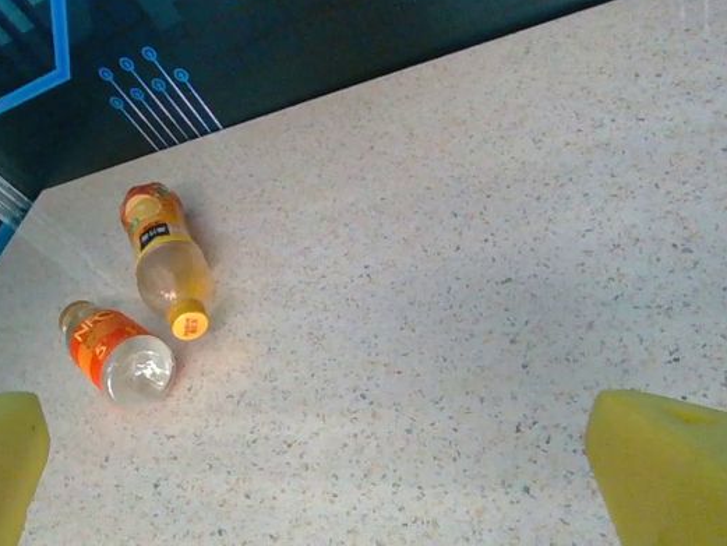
**Question:** The location of the orange label at pixel <103, 330>: how do I move the yellow cap at pixel <187, 316> there, using the camera's left/right, up/down and forward/back? (in m) No need to be exact. Count right and down and forward as positive.
**Answer:** -0.07, +0.01, +0.01

**Question:** Is the yellow cap at pixel <187, 316> narrow enough for the fingers, given they open to 0.04 m?
**Answer:** yes

